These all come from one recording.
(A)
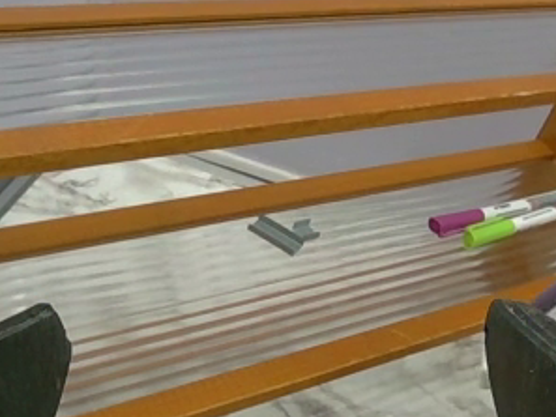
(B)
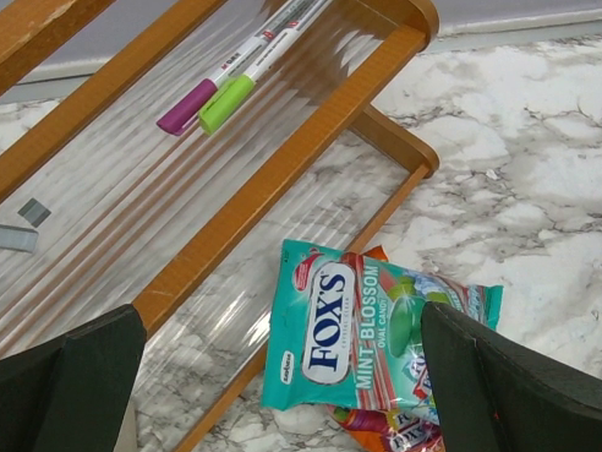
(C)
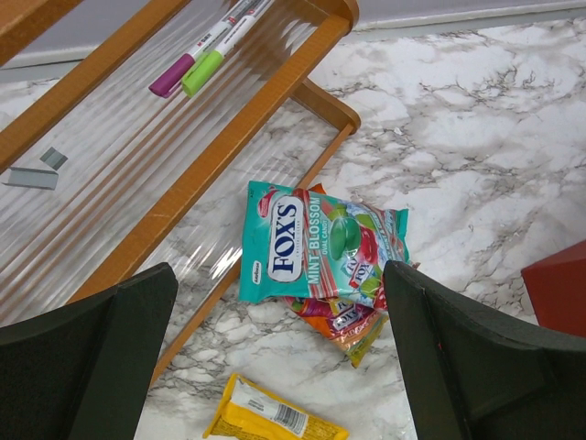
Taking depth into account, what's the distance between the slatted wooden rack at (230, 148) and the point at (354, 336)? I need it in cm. 21.8
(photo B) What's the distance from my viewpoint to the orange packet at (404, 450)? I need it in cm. 33.2
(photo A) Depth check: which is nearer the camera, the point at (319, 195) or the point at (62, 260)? point at (62, 260)
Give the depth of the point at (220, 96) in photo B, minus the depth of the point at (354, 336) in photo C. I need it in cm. -6.5
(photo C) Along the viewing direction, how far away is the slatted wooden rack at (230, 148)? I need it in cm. 26.8
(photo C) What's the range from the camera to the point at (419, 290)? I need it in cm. 10.9
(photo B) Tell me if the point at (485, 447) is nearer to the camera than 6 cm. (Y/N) N
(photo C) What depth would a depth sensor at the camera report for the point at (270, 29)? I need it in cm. 30.8
